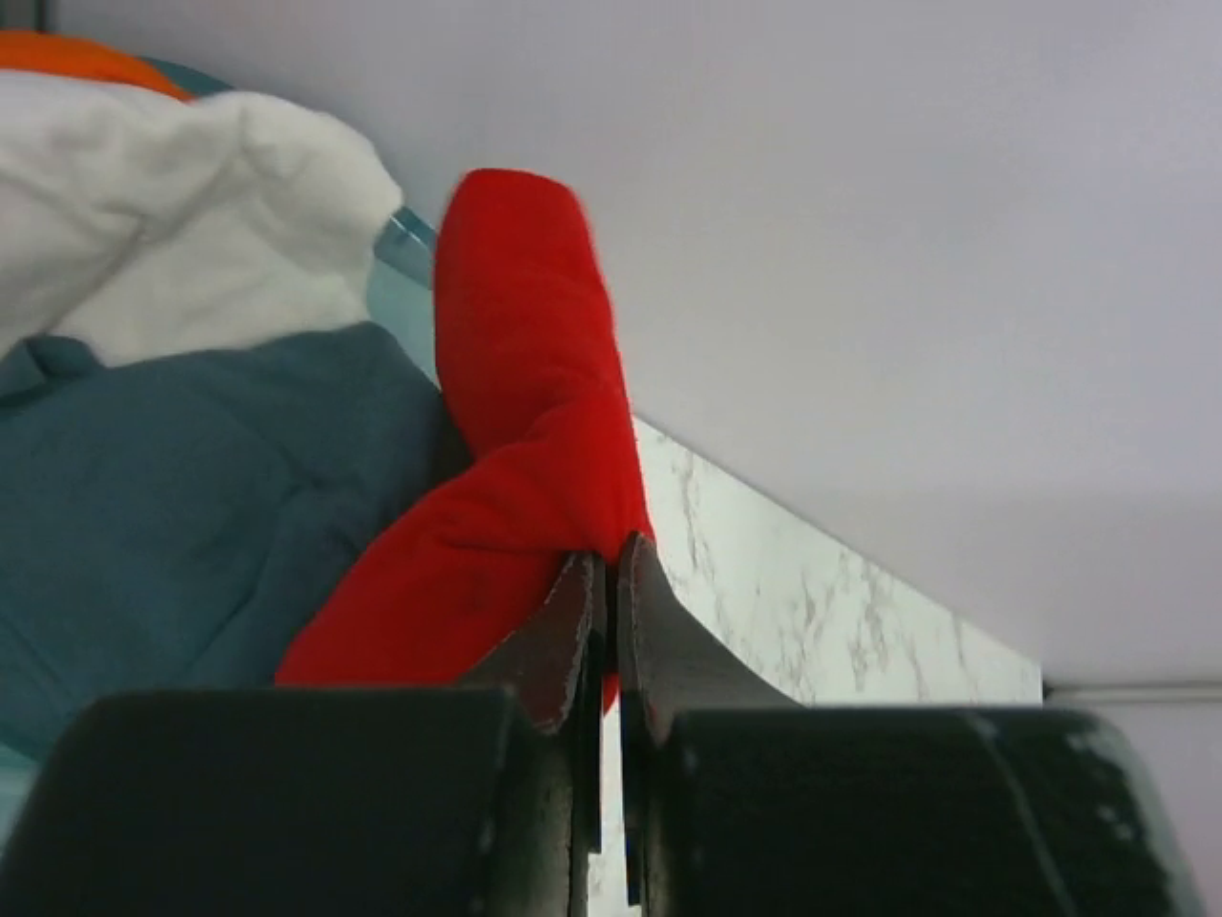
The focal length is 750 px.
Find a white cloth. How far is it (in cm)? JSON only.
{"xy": [172, 228], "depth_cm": 36.6}
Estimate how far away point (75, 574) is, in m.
0.324
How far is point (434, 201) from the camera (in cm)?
46.1
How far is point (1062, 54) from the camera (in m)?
0.307
